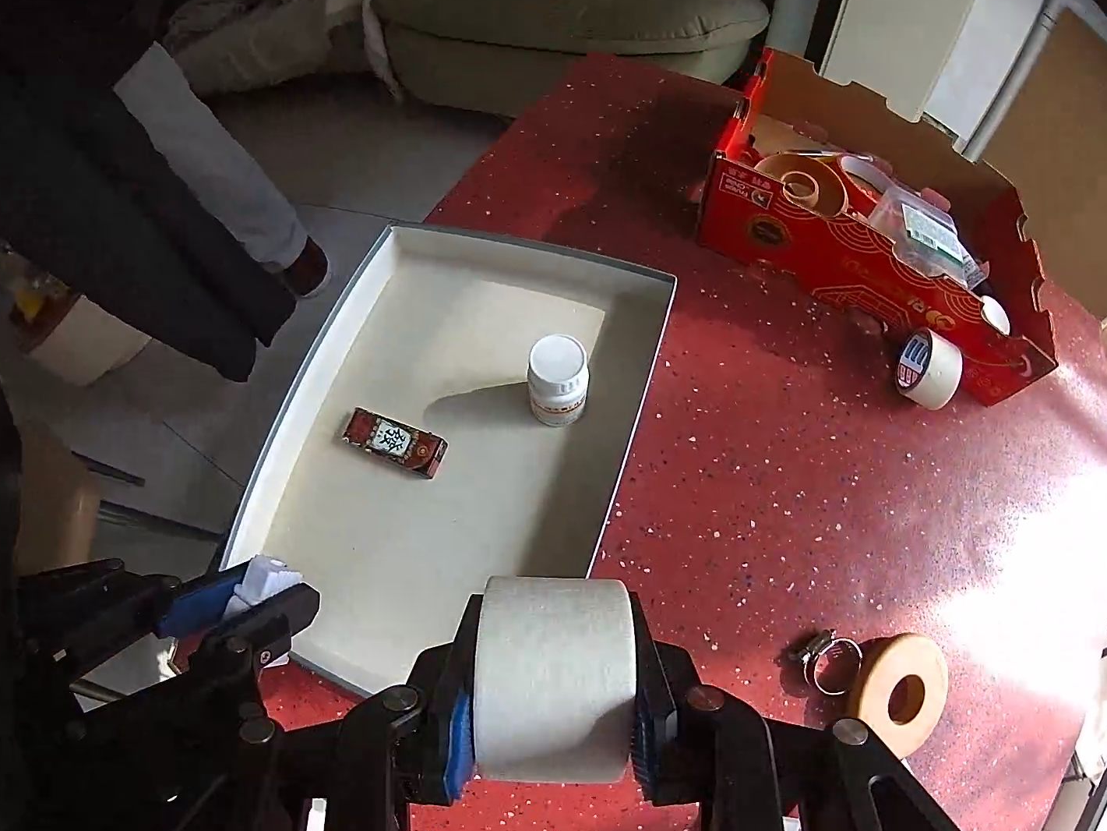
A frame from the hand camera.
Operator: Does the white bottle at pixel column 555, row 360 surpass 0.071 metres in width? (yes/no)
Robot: no
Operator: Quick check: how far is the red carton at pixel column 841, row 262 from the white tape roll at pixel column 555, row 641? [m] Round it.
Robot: 0.31
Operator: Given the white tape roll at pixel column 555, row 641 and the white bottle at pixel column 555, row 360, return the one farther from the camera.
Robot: white bottle
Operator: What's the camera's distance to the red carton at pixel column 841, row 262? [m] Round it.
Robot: 0.25
